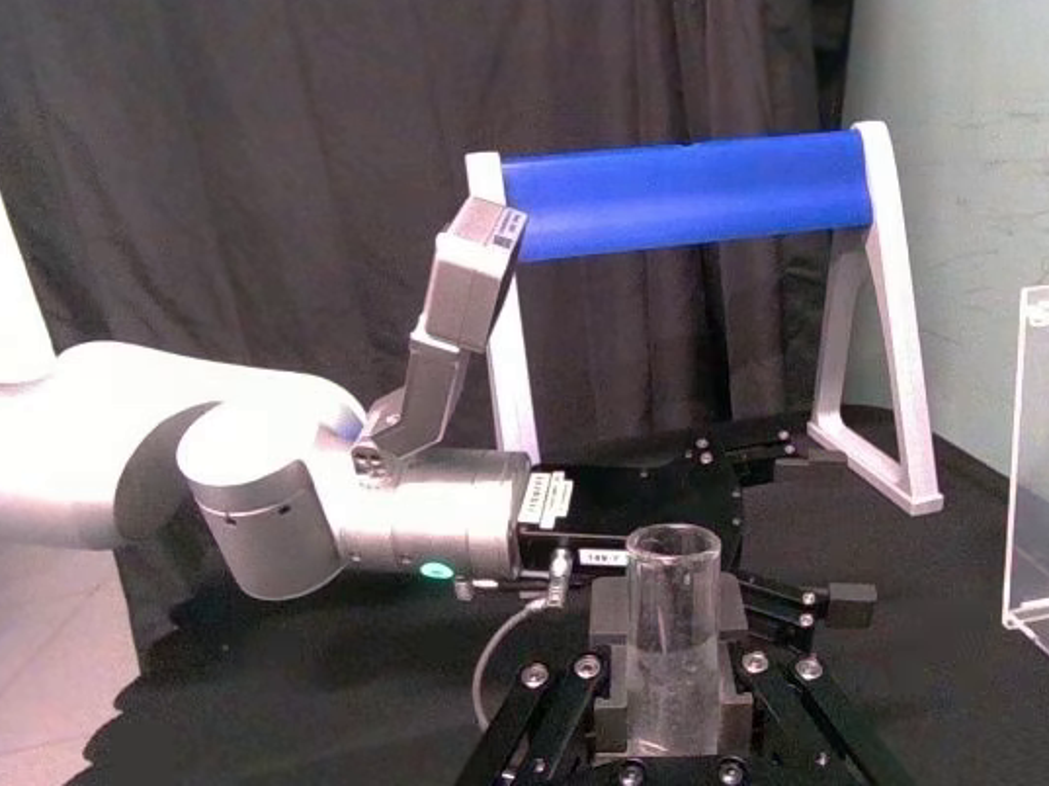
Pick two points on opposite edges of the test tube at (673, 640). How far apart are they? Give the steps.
Real span ≈ 1.8 cm
Edge pixels: (626, 640), (719, 640)
Span in the image = 719 − 626 = 93 px
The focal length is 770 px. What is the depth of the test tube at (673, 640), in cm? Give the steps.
Distance from the camera = focal length × real span / span in the image = 770 × 1.8 / 93 = 14.9 cm
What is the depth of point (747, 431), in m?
0.711
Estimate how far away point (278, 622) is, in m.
0.485
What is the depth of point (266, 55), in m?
1.124
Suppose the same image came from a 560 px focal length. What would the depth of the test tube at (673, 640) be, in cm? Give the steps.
Distance from the camera = focal length × real span / span in the image = 560 × 1.8 / 93 = 10.8 cm
